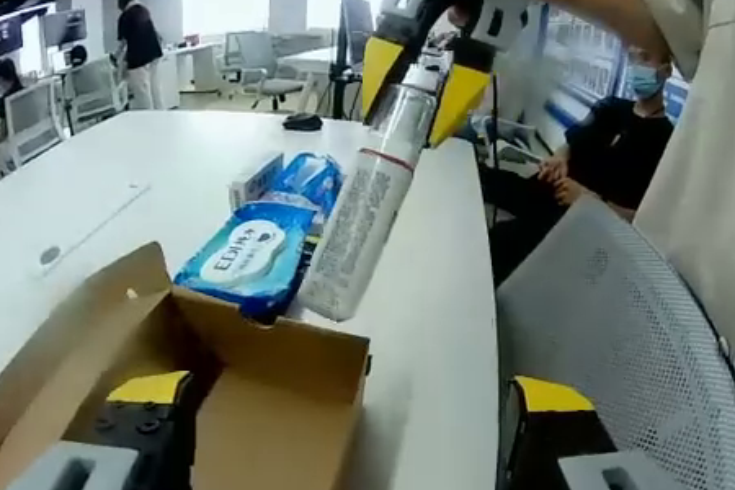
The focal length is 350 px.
**Question:** From the image, estimate how long the bottle really is. Say it as you would aloud.
**Answer:** twelve centimetres

**Question:** Looking at the bottle, how wide is it? Say it as you would aloud.
**Answer:** three centimetres

**Question:** Roughly how far is the blue wipes packs @ (247, 253) from the open shoe box @ (263, 435) in the actual scene? Say it as you would aloud.
**Answer:** eighteen centimetres

**Question:** Which is further off, the open shoe box or the blue wipes packs?
**Answer:** the blue wipes packs

**Question:** depth from camera for the bottle
Say it as you would aloud.
**Answer:** sixteen centimetres

